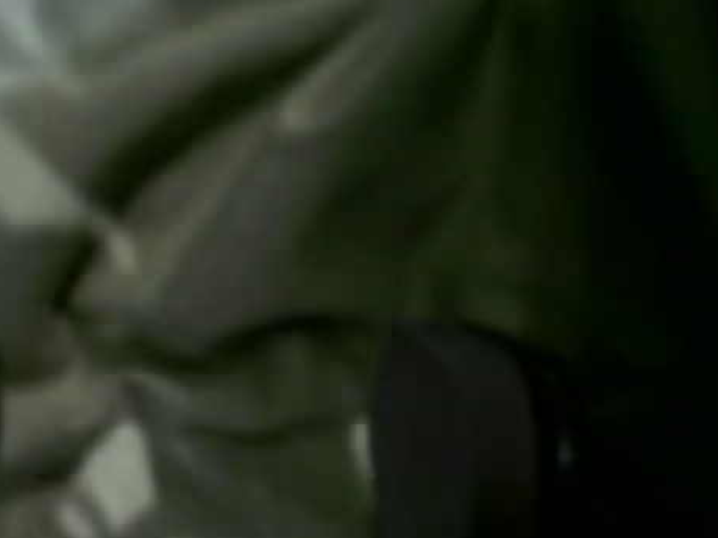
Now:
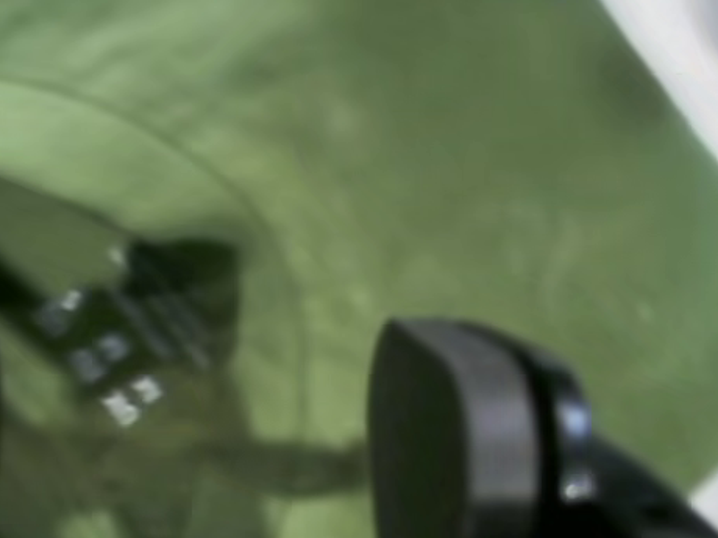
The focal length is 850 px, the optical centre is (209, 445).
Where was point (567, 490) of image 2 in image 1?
on the gripper
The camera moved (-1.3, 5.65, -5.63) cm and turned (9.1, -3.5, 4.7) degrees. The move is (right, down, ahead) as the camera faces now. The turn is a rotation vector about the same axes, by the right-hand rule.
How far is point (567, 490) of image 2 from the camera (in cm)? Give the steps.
In image 1: it moves with the camera, so can't triangulate
Estimated depth ≈ 7.8 cm
